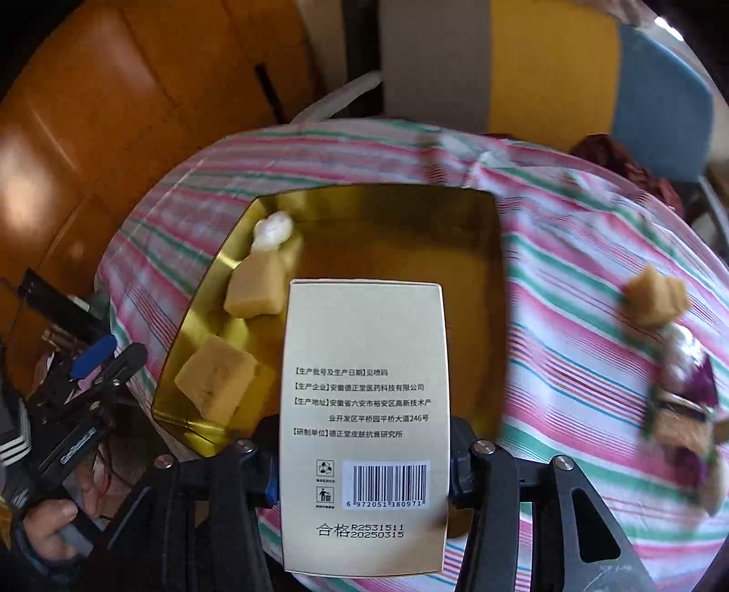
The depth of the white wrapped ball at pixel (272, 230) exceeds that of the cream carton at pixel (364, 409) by 21 cm.
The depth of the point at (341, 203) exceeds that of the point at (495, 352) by 8 cm.
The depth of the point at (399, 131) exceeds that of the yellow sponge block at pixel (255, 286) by 14 cm.
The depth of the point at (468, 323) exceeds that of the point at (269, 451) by 15 cm.
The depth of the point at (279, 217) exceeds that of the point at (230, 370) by 9 cm.
